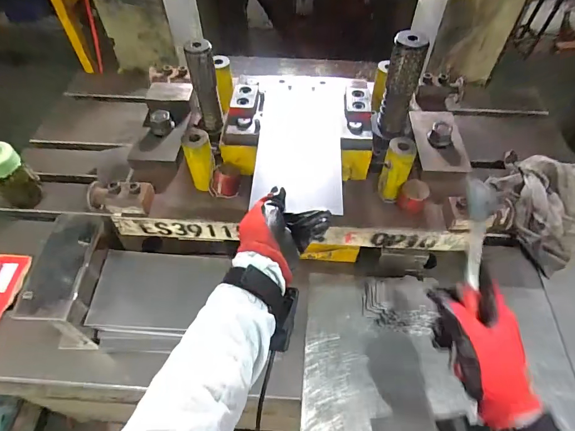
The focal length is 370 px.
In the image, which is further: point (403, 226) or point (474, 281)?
point (403, 226)

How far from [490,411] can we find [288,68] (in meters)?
1.38

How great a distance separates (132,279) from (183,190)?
0.16m

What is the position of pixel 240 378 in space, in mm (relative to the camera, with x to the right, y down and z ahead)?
(-40, 141, 317)

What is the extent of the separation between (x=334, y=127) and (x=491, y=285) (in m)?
0.31

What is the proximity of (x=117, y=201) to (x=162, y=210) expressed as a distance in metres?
0.07

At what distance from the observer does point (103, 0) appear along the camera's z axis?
89.9 centimetres

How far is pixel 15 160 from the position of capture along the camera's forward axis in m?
0.69

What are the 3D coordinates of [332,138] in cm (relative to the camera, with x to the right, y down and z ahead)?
(6.8, -11.5, 55.1)

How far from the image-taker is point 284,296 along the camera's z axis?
39.1 centimetres

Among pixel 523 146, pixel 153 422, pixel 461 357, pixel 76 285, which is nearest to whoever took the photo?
pixel 153 422

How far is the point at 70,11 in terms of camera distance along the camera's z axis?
3.526 feet

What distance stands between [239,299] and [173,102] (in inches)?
19.27

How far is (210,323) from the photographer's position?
33.1 cm

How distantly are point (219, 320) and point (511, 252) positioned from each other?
586 mm

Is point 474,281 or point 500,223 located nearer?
point 474,281

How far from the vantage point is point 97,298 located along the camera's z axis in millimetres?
542

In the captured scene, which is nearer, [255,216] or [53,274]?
[255,216]

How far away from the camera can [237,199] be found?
0.59m

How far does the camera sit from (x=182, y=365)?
12.17 inches

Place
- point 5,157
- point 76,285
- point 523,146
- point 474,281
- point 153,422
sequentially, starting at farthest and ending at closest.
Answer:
point 523,146 → point 5,157 → point 76,285 → point 474,281 → point 153,422

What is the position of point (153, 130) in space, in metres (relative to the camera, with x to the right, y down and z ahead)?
(-0.235, -0.150, 0.647)

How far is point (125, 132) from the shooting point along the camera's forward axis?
93.4 centimetres
